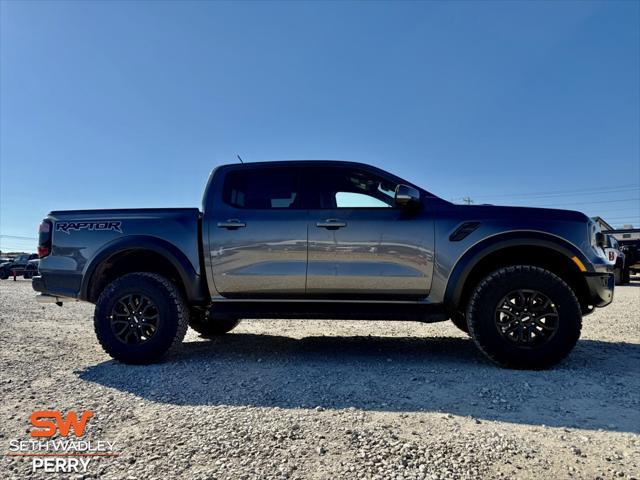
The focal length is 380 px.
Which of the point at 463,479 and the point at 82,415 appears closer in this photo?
the point at 463,479

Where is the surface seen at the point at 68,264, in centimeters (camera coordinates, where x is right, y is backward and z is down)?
(-256, -389, 25)

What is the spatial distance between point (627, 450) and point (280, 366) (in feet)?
8.25

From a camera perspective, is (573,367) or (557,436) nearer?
(557,436)

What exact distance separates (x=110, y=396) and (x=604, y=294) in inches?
166

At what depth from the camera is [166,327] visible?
362cm

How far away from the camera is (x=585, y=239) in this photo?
3502 millimetres

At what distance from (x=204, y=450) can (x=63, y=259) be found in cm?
293

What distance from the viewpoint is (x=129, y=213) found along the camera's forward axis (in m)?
3.93

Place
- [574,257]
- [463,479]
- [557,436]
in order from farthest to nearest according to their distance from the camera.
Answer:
[574,257]
[557,436]
[463,479]

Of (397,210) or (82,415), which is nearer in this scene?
(82,415)

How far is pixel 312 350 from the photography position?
13.9ft

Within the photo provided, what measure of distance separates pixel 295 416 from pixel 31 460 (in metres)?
1.38

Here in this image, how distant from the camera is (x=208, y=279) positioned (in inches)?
148

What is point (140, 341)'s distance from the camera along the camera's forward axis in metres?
3.68

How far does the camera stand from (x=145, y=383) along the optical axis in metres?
3.12

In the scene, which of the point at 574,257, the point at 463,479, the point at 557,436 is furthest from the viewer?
the point at 574,257

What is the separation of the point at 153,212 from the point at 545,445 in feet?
12.2

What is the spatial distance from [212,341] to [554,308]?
3.77 metres

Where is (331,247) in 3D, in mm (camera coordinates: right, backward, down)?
(109, -3611, 71)

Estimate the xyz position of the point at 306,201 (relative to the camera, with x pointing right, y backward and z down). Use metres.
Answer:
(-0.14, -3.85, -0.39)

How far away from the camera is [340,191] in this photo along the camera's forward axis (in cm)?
392

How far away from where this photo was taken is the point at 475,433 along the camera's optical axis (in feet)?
7.12
